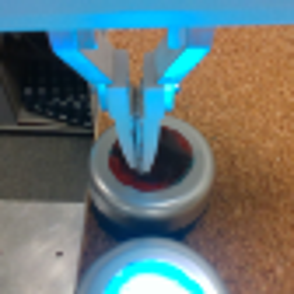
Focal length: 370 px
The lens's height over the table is 0.194 metres.
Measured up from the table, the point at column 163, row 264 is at 0.039 metres.
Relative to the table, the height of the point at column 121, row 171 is 0.037 metres.
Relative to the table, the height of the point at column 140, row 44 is 0.000 metres.
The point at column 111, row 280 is 0.040 metres above the table.
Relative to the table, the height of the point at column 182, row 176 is 0.038 metres.
